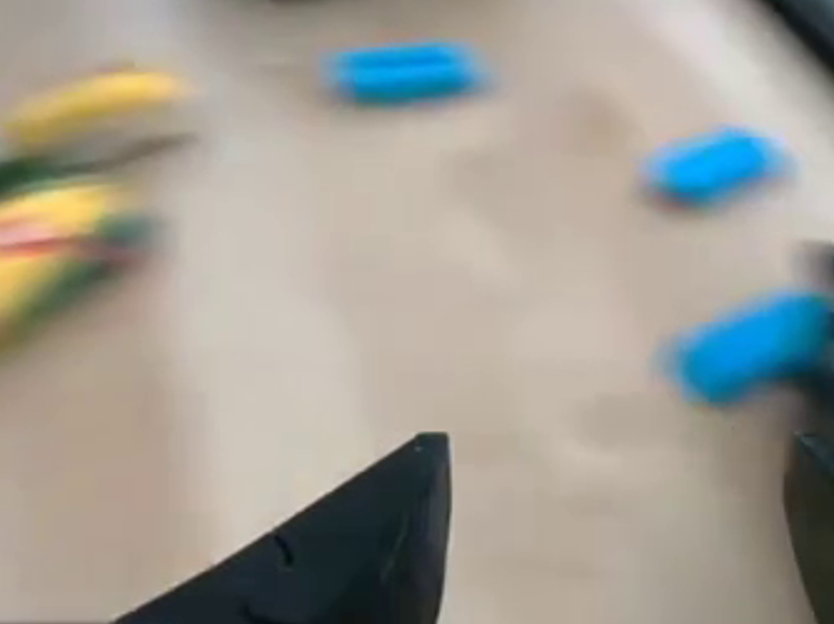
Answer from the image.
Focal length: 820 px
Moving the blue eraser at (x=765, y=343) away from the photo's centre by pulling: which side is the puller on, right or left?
Right
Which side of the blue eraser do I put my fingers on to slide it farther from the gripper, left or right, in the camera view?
Left
